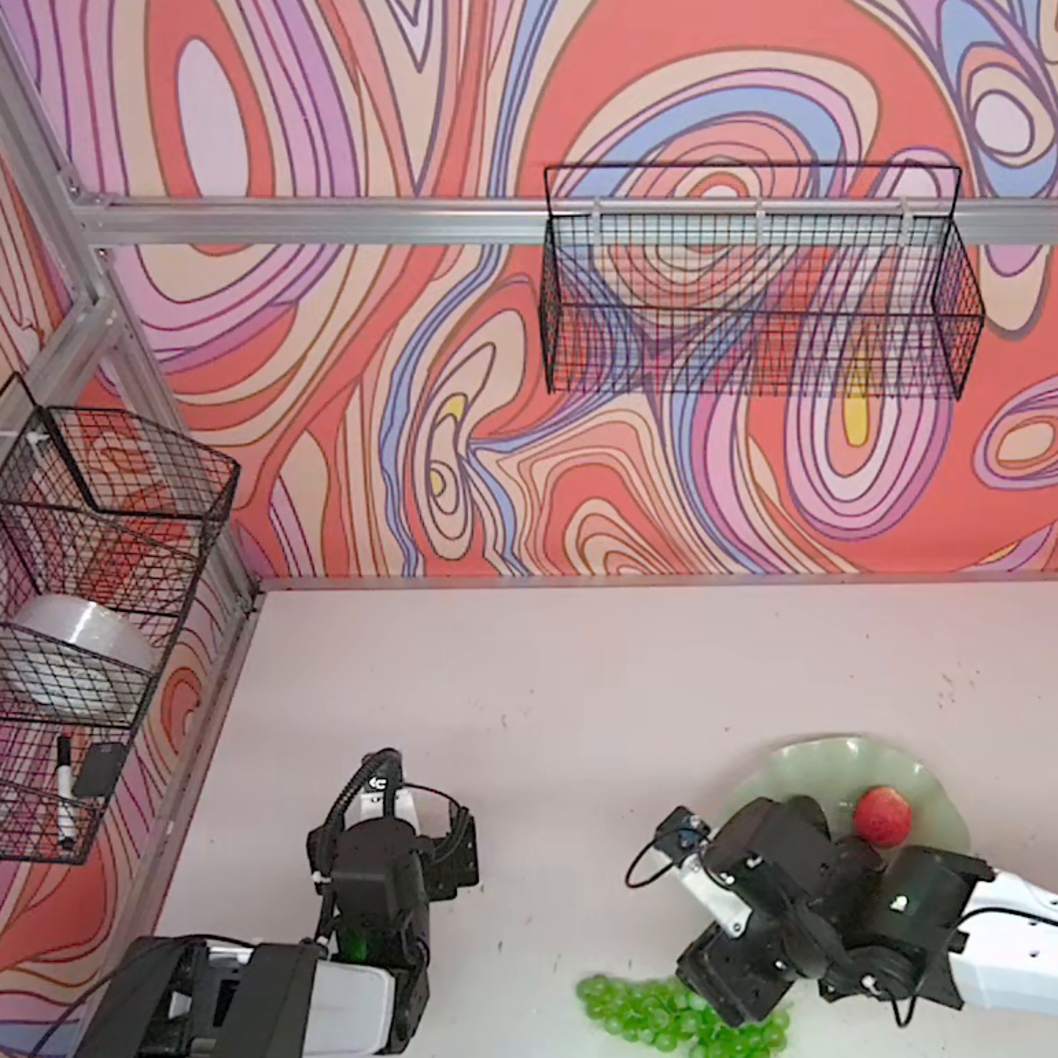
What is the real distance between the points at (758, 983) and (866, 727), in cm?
45.2
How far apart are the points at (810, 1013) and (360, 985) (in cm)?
41.4
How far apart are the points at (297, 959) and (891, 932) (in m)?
0.315
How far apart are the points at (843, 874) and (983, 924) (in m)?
0.097
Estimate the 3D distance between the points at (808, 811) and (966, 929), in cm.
43.6
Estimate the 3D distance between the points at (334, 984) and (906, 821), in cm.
57.1
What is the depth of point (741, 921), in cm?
70.2
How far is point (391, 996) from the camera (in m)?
0.692
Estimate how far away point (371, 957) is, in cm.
74.4
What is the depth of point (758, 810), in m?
0.634
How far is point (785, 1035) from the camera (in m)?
0.861
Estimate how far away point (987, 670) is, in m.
1.157
